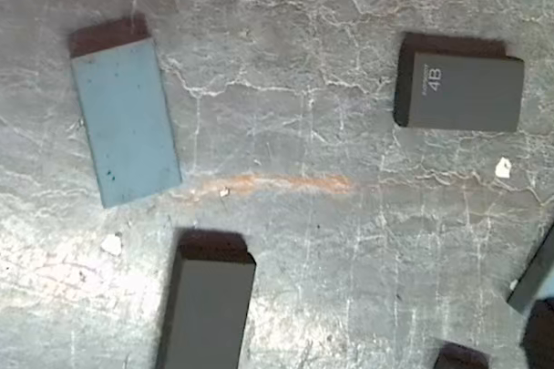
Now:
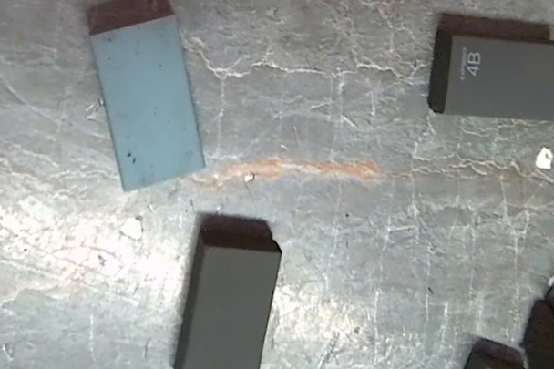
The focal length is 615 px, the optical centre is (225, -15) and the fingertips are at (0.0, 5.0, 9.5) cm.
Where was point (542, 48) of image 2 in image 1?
[499, 64]
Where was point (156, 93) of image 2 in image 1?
[135, 113]
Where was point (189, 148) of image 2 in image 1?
[166, 165]
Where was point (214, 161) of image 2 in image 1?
[191, 177]
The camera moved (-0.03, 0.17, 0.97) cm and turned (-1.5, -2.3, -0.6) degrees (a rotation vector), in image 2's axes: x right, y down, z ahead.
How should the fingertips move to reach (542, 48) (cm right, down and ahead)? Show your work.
Match in image 1: (499, 64)
Lens distortion: small
With the camera's turn undone = (499, 64) rotated by (1.5, 2.3, 0.6) degrees = (527, 52)
Shift in x = 527 − 542 = -15 px
Pixels from centre = 527 − 225 = 302 px
Depth = (focal length × move right − pixels from centre × move ahead) ÷ shift = (615 × (-0.03) − 302 × 0.97) ÷ (-15) = (-18.45 − 292.94) ÷ (-15) = -311.39 ÷ (-15) = 20.8 cm
Right of the camera = (x − centre x) × depth ÷ focal length = (542 − 225) × 20.8 ÷ 615 = 10.7 cm
Down from the camera = (y − centre y) × depth ÷ focal length = (48 − (-15)) × 20.8 ÷ 615 = 2.1 cm
Offset = (right, down, depth) − fingertips = (10.7, 2.1, 20.8) − (0.0, 5.0, 9.5) = (10.7, -2.9, 11.3) cm
Between the fingers? no
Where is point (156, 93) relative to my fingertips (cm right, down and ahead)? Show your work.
Match in image 1: (135, 113)
Lens distortion: small
With the camera's turn undone = (135, 113) rotated by (1.5, 2.3, 0.6) degrees = (159, 95)
Shift in x = 159 − 156 = 3 px, too small to triangulate
Depth by eye ≈ 17.3 cm
Right of the camera ≈ -1.9 cm
Down from the camera ≈ 2.8 cm
Offset = (right, down, depth) − fingertips = (-1.9, 2.8, 17.3) − (0.0, 5.0, 9.5) = (-1.9, -2.2, 7.8) cm
Between the fingers? no
